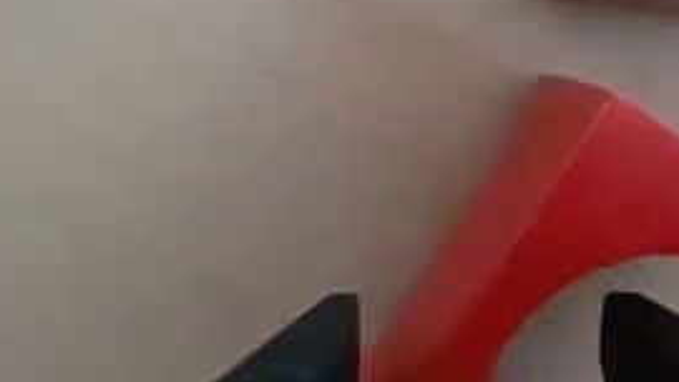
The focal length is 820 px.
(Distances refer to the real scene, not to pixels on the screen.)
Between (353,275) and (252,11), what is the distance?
4.2 cm

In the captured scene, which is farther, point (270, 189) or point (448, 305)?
point (270, 189)

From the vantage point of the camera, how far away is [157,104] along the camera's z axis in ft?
0.401

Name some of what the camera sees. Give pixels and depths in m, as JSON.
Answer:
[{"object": "red arch block", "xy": [504, 255], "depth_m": 0.095}]

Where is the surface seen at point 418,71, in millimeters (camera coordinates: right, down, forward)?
(12, -17, 119)

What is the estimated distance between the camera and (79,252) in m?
0.127

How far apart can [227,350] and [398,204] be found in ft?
0.116

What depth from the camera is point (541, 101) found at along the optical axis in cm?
11.5

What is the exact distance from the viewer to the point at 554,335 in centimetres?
12.5

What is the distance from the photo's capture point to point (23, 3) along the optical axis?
121mm

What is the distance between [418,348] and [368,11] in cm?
4.9

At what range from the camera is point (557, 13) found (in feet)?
0.381

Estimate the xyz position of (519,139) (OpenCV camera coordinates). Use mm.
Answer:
(26, -7, 115)

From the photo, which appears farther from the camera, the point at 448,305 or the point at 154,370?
the point at 154,370

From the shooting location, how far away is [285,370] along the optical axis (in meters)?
0.079

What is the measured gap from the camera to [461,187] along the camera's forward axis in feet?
0.400

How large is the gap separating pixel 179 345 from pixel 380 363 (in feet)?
0.113
